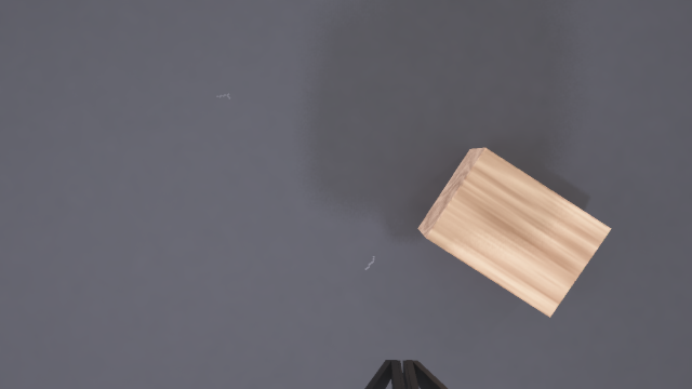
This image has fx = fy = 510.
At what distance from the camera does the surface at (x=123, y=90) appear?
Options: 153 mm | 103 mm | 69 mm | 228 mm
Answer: 228 mm
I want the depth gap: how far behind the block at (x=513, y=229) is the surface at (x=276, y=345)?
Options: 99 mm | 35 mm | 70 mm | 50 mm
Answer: 35 mm
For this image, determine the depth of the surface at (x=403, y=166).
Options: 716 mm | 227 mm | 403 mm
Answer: 227 mm
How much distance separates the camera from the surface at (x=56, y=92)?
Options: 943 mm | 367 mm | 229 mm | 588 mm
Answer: 229 mm
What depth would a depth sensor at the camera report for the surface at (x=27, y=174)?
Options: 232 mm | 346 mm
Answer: 232 mm
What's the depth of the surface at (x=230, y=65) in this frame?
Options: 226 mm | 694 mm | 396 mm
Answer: 226 mm
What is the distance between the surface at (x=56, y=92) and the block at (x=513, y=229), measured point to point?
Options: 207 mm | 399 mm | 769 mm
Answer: 207 mm
